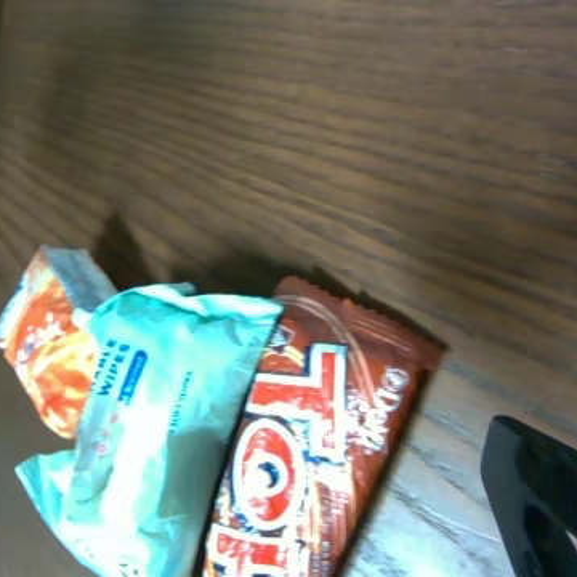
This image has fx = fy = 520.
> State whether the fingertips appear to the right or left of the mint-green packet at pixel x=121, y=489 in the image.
Right.
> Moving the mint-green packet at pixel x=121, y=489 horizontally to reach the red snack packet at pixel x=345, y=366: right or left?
Right.
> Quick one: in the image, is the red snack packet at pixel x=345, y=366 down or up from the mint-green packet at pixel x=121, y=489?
Up.
